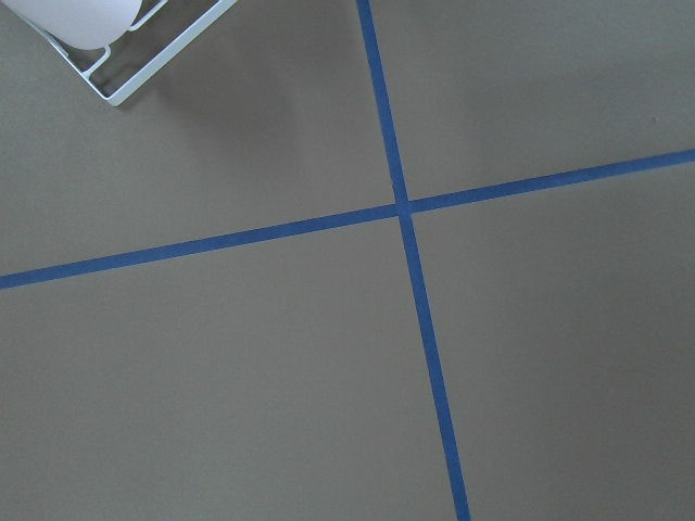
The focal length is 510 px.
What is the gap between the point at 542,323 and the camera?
37.8 centimetres

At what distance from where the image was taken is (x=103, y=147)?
1.259 ft

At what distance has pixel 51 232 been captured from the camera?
38.1 centimetres

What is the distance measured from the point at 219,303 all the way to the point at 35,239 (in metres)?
0.148

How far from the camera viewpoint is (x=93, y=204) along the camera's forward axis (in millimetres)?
382

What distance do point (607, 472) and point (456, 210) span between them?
22.4cm

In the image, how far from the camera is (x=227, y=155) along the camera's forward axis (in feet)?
1.258

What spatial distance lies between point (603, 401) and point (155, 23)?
44.0 cm

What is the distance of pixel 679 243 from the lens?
38.0 cm

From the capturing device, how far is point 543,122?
384 mm

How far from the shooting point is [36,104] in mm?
385

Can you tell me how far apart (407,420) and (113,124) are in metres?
0.315

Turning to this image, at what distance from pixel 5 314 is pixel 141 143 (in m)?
0.164

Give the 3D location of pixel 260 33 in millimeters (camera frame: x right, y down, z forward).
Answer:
(-67, -177, 387)

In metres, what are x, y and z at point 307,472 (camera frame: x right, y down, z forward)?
(-0.030, 0.155, 0.373)

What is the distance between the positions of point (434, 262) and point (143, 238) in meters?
0.220

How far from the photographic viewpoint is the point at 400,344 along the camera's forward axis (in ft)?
1.237

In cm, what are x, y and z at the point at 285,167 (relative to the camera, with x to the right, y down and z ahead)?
(-4.8, -7.3, 38.3)
